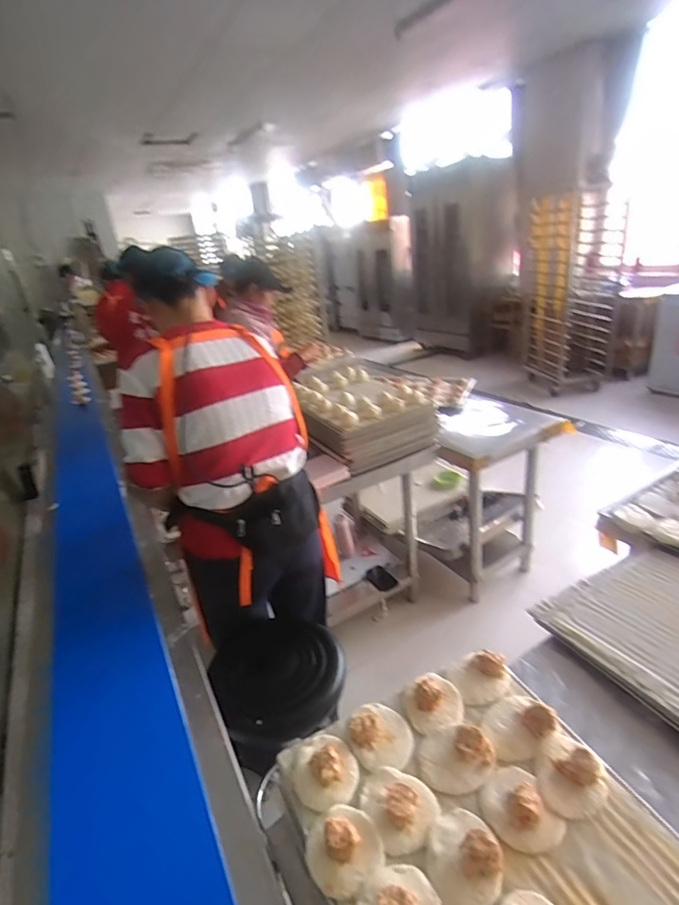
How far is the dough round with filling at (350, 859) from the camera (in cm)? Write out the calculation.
Edge pixels: (343, 804), (343, 902)
Actual span ≈ 12.0 cm
Span in the image = 902 − 804 = 98 px
Focal length ≈ 470 px
Distance from the camera = focal length × actual span ÷ span in the image = 470 × 12.0 ÷ 98 = 57.6 cm
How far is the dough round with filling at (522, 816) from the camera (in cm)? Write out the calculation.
Edge pixels: (493, 773), (547, 852)
Actual span ≈ 12.3 cm
Span in the image = √((547 − 493)² + (852 − 773)²) = 96 px
Distance from the camera = focal length × actual span ÷ span in the image = 470 × 12.3 ÷ 96 = 60.2 cm
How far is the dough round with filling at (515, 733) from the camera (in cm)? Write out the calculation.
Edge pixels: (481, 724), (558, 724)
Actual span ≈ 11.5 cm
Span in the image = 558 − 481 = 77 px
Distance from the camera = focal length × actual span ÷ span in the image = 470 × 11.5 ÷ 77 = 70.2 cm
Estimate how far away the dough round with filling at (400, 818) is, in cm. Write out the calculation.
Edge pixels: (378, 770), (422, 847)
Actual span ≈ 11.8 cm
Span in the image = √((422 − 378)² + (847 − 770)²) = 89 px
Distance from the camera = focal length × actual span ÷ span in the image = 470 × 11.8 ÷ 89 = 62.3 cm
